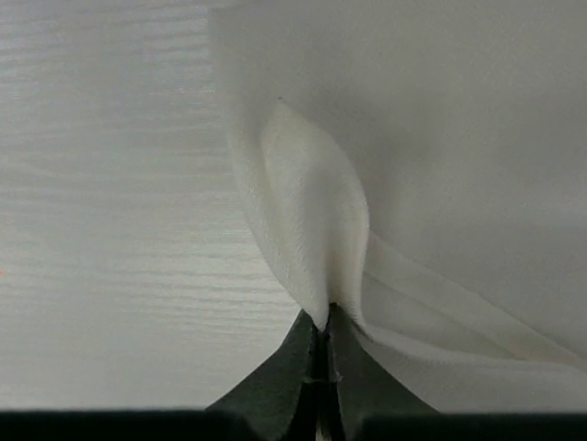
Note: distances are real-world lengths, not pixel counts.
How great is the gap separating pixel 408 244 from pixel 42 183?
0.122 meters

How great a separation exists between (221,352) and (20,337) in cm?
7.6

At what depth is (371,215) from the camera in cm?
15.1

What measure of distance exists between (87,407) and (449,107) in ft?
0.522

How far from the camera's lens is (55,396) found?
7.41 inches

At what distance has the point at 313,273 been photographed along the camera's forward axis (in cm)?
15.4

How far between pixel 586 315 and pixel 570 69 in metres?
0.068

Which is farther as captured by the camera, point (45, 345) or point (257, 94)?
point (45, 345)

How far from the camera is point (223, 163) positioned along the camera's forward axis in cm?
16.2

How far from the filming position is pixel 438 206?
145mm

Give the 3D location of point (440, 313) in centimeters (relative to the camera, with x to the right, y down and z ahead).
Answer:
(4.4, 2.8, 15.0)

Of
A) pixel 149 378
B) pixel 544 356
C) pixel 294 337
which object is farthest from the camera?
pixel 149 378

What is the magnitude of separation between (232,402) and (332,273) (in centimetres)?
7.5

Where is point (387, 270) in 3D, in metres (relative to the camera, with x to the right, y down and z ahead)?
(0.028, 0.015, 0.152)

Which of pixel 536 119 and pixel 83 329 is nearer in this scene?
pixel 536 119

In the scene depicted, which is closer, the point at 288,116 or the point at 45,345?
the point at 288,116

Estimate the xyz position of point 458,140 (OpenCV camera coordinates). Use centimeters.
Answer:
(4.6, -2.2, 14.1)

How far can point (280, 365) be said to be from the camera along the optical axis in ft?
0.336

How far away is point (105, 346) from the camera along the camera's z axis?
180 mm

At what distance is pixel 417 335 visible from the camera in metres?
0.153

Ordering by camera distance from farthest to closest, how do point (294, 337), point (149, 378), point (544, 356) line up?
point (149, 378), point (544, 356), point (294, 337)

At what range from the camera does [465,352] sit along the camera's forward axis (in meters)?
0.150

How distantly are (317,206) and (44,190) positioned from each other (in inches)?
3.72
